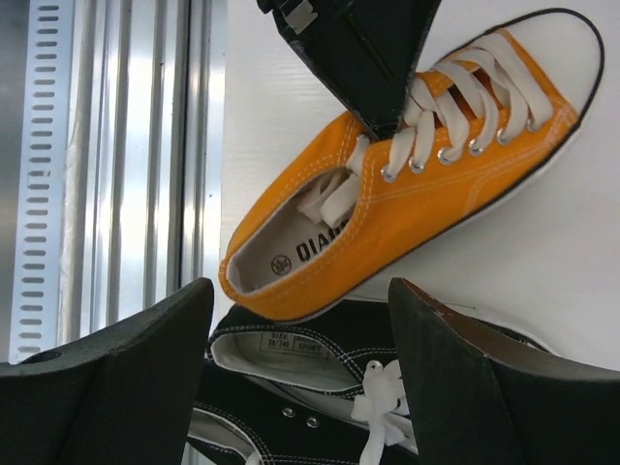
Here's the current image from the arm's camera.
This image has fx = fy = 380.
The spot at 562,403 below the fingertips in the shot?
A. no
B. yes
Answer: B
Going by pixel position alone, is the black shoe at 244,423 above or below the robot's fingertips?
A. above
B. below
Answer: B
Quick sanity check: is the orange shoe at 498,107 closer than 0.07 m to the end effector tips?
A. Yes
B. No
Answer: B
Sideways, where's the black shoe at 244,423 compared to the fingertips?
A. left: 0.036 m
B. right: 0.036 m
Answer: A
